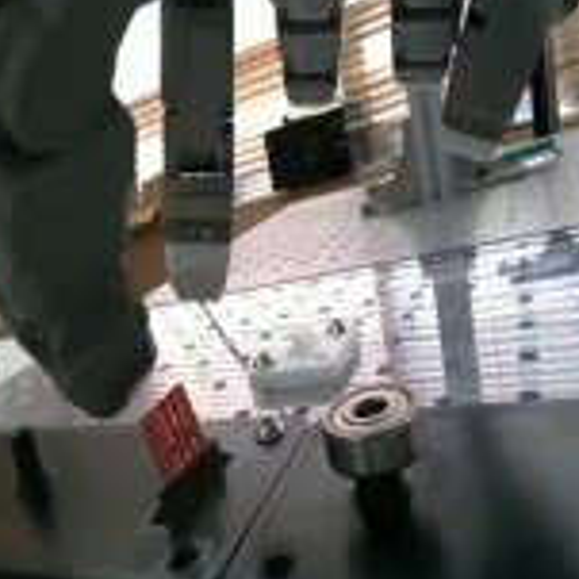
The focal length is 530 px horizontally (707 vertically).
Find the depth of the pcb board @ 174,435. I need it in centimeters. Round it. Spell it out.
Fifteen centimetres

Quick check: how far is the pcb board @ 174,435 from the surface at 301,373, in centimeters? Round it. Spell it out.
Seven centimetres

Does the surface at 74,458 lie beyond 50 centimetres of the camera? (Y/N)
N

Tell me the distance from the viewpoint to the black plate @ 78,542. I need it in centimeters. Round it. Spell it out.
Fourteen centimetres

